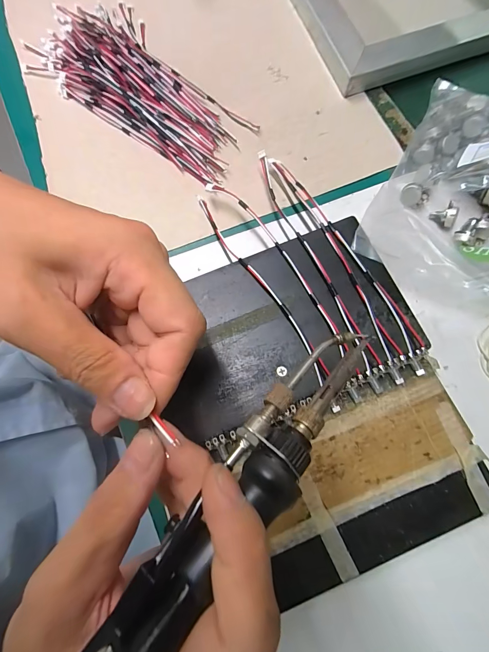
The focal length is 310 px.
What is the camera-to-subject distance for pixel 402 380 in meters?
0.223

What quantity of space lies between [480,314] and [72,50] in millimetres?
460

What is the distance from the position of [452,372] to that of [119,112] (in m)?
0.384

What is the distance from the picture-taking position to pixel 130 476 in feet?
0.391

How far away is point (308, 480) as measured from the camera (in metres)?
0.212

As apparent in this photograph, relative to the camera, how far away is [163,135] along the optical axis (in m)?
0.298

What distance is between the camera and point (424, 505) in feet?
0.681

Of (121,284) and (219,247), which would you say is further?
(219,247)

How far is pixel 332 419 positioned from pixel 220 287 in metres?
0.126

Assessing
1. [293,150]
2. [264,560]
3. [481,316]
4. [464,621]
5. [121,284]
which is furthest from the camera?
[293,150]

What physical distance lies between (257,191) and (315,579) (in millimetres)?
300

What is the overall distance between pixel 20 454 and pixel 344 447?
249 millimetres

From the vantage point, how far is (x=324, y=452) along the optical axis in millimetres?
218

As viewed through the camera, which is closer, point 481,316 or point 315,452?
point 315,452

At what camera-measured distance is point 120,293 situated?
12.5 cm

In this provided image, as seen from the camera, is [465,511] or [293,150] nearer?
[465,511]

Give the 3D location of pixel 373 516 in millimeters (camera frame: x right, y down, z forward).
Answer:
(86, 126, 208)

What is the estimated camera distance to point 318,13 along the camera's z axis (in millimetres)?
322

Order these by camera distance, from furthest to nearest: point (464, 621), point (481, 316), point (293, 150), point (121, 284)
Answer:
point (293, 150)
point (481, 316)
point (464, 621)
point (121, 284)

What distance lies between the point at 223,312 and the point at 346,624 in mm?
222

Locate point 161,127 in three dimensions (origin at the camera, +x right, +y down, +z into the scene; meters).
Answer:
(-0.080, -0.190, 0.299)

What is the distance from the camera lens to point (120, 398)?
0.126 m

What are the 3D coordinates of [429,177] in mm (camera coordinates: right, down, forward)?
(155, -124, 262)
